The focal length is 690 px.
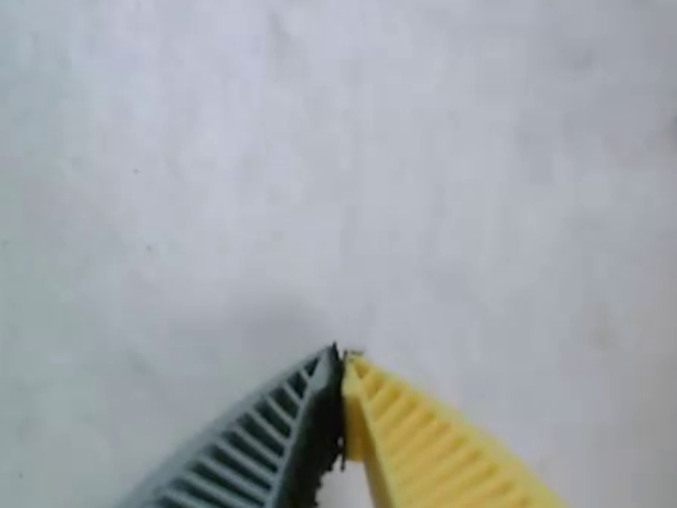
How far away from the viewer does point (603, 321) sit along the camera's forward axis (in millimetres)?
139

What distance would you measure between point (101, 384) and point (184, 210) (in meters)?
0.041

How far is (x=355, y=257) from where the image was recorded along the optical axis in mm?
149

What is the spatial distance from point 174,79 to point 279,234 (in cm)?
4.5

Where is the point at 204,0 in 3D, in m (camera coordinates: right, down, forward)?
(-0.032, -0.060, 0.166)

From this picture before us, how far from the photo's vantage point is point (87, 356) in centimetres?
15.4

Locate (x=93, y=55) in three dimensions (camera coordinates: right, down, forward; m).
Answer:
(-0.057, -0.047, 0.168)

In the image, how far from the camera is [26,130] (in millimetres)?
166

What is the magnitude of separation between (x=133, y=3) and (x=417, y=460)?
0.129 metres

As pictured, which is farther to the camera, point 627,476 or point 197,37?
point 197,37

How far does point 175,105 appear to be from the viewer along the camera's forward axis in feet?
0.532

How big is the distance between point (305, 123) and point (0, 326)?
81mm

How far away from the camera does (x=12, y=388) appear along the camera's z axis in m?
0.155

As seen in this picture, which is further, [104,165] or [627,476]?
[104,165]

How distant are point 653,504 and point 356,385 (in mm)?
66

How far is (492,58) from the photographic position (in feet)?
0.503

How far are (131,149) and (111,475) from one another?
0.071m

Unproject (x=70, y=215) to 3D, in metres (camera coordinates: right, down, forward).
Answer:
(-0.060, -0.009, 0.161)

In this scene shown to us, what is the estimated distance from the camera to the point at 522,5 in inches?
6.09

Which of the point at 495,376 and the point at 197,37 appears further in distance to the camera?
the point at 197,37

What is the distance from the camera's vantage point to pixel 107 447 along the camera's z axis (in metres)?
0.149
